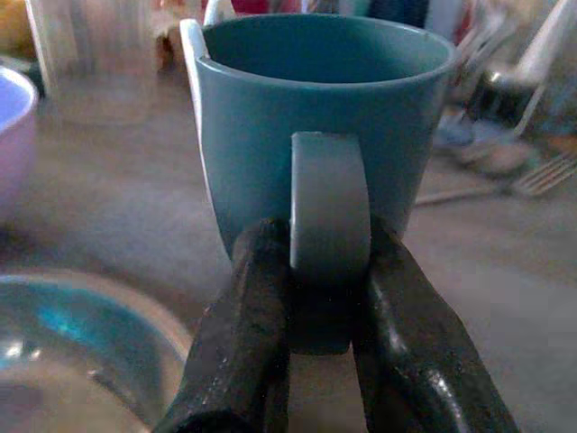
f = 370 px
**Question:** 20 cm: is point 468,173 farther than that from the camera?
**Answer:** Yes

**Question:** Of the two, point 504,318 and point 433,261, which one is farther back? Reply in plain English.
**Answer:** Point 433,261 sits farther back.

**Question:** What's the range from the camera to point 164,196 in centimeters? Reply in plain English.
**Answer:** Its depth is about 22.4 cm.

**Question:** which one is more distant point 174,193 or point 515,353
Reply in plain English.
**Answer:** Point 174,193 is more distant.

